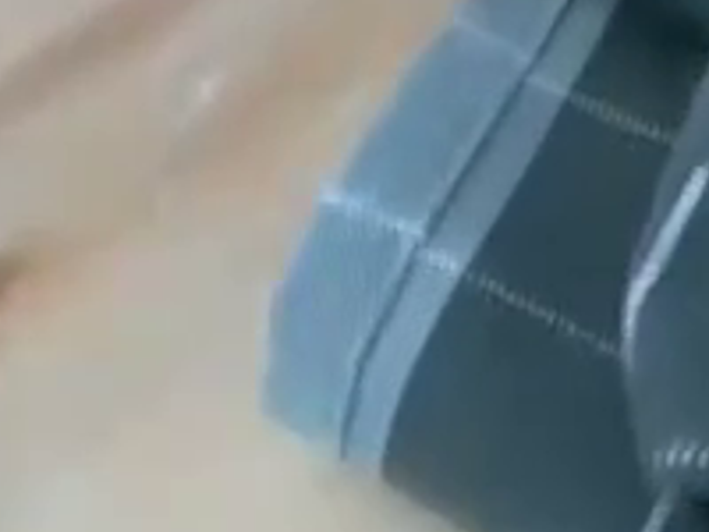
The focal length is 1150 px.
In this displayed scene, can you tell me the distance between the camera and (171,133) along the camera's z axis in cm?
18.4

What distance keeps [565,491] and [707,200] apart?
0.130 feet

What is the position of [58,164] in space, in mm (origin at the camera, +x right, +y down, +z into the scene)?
(-46, -15, 191)

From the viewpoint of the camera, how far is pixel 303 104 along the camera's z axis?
17.7cm

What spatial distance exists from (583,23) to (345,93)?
43 millimetres

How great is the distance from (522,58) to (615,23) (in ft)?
0.039

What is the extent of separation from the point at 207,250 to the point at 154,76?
0.106 ft

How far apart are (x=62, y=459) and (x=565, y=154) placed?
87 mm

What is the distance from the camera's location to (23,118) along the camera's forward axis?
197mm

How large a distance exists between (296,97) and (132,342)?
44mm

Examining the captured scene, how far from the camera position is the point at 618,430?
12.3 cm

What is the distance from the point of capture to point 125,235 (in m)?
0.181

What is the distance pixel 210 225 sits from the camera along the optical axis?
0.577 ft

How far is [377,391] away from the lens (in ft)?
0.441

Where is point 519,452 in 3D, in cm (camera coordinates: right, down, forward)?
(1.9, 2.1, 12.7)

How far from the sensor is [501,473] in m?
0.128

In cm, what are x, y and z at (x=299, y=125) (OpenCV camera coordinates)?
(-0.8, -2.0, 17.6)

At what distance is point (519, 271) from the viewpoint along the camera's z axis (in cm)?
13.1
